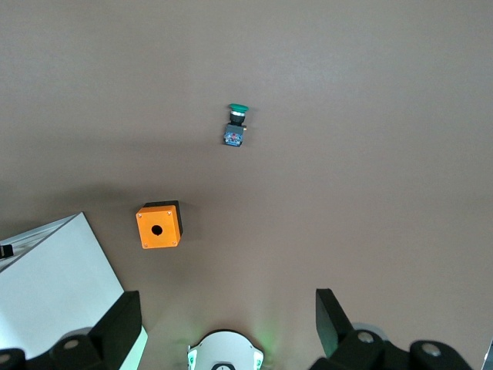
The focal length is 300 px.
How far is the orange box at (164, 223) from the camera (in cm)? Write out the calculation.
True size: about 8.1 cm
Edge pixels: (139, 228), (180, 221)
Size in the image = sqrt((180 - 139)^2 + (228 - 221)^2) = 42 px
Depth = focal length * true size / size in the image = 300 * 8.1 / 42 = 57.9 cm
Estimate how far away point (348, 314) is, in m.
0.731
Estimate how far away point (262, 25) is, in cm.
54.4
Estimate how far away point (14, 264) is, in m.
0.429
